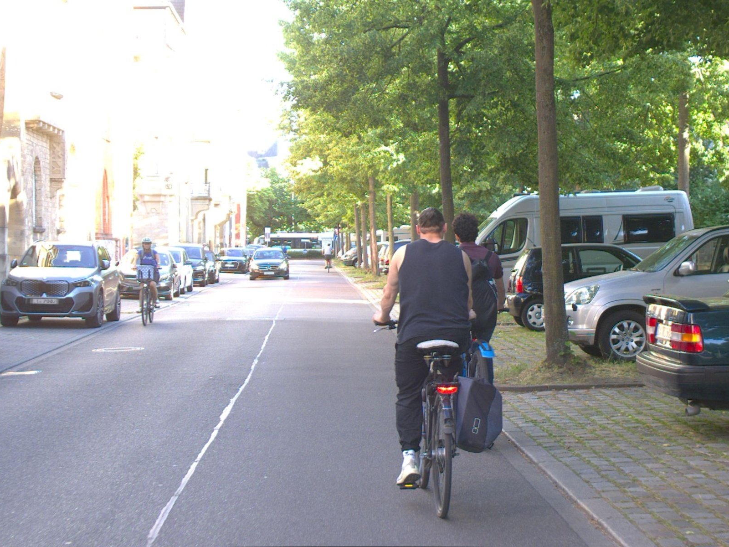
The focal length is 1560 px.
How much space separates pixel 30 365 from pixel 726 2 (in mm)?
9919

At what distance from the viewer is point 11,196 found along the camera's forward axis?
4009 centimetres

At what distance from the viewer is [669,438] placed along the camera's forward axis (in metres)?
12.3

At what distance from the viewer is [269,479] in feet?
33.5

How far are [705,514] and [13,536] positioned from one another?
3.88 metres

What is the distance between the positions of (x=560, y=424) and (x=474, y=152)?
15.9 meters

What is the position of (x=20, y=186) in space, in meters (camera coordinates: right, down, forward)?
(-8.86, -2.23, 40.15)

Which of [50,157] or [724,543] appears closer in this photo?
[724,543]

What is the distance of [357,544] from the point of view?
8.07 metres

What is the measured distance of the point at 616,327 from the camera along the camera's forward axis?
18.9 m

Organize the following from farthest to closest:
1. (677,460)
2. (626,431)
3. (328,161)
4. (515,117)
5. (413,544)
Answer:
(328,161) → (515,117) → (626,431) → (677,460) → (413,544)

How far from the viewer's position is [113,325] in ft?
95.4

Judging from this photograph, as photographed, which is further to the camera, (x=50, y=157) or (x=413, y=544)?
(x=50, y=157)

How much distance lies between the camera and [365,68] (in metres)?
28.1

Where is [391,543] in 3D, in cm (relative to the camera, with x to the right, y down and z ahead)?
(14, 139, 810)

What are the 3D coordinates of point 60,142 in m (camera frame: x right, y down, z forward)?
(-8.96, -3.83, 45.87)

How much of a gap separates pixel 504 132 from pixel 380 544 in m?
21.5

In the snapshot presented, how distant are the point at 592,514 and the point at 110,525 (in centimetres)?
283

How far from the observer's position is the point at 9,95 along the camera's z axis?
1683 inches

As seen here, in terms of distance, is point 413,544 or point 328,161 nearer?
point 413,544

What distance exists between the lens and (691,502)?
366 inches

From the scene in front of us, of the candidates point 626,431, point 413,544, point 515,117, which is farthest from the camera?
point 515,117

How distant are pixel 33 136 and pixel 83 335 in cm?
1702
